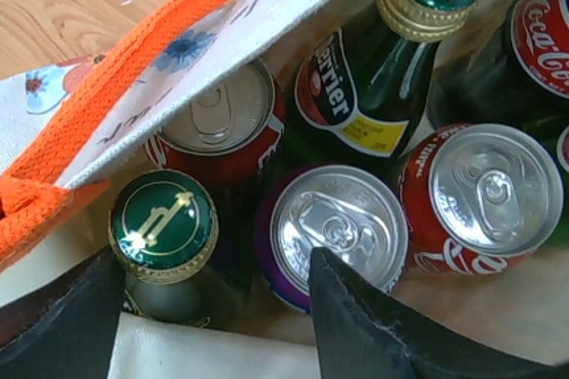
Query: Suppose the lens faces south horizontally: is the gold-capped bottle at (x=163, y=226) more to the east or west of the image centre?
Result: east
Query: Should the camera swing left or right to carry the gold-capped bottle at (x=163, y=226) away from the centre of the view?
Result: right
Query: If pixel rows were numbered from the bottom of the photo upward, which of the red can at (x=211, y=116) or the gold-capped bottle at (x=163, y=226) would sit on a higher-numbered row?
Result: the red can
Query: Gripper shoves the purple can at (x=337, y=225) sideways, camera view: which way does it go, left or right?
Result: right
Query: Which gripper side, right or left, should face the purple can at (x=337, y=225) for a sideways push, as the camera sees it?
Result: right
Query: If the gold-capped bottle at (x=163, y=226) were perfectly sharp in this shot, would any blur on the purple can at (x=337, y=225) come from it being behind the focus or in front of the focus?
Result: behind the focus
